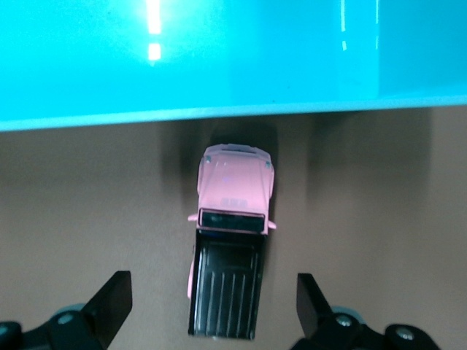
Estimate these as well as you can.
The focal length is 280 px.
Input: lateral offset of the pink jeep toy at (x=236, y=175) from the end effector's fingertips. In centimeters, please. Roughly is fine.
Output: right 1 centimeter
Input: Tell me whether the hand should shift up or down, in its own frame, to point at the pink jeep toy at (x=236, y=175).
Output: up
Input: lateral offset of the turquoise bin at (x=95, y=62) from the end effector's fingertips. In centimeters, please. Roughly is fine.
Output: left 9 centimeters
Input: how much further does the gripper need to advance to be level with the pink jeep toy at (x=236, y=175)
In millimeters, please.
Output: 33 millimeters
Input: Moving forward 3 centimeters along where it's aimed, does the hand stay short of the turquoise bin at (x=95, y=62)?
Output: yes
